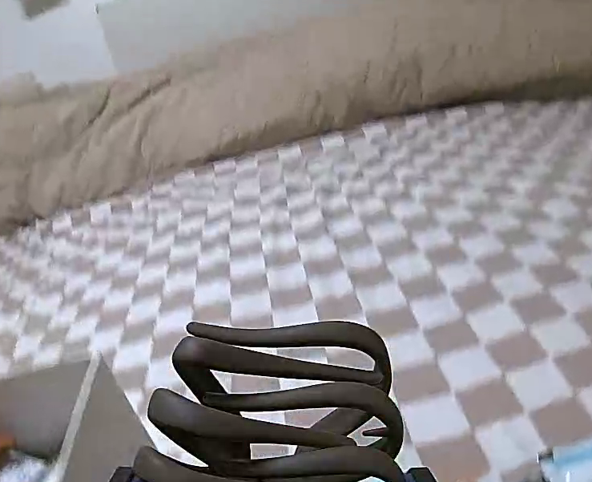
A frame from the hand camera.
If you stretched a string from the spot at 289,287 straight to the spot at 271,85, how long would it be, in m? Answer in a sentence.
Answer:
The distance is about 0.549m.
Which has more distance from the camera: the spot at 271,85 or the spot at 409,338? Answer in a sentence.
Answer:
I'd go with the spot at 271,85.
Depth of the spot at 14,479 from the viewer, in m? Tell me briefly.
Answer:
Roughly 0.231m from the viewpoint.
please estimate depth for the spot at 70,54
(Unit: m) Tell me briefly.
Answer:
Close to 1.118m.
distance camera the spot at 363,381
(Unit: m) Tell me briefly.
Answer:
0.132m or so.
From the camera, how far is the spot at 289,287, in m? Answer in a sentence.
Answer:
It's roughly 0.483m from the lens.
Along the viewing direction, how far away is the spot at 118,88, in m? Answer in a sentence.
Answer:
That's 1.006m.
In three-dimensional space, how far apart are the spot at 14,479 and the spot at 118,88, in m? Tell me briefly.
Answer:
0.936m
